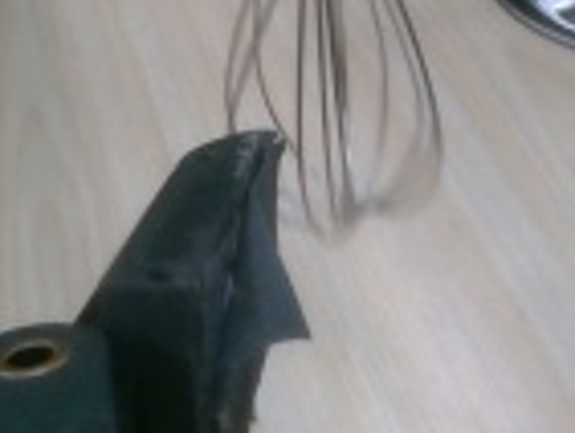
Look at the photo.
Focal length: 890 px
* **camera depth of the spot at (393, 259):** 27.3 cm
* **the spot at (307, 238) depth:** 28.2 cm
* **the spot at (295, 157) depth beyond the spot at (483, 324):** 5.1 cm
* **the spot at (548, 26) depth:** 32.9 cm
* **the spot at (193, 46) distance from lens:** 34.9 cm
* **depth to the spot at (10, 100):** 34.0 cm
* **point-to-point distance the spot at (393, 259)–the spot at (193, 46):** 13.0 cm
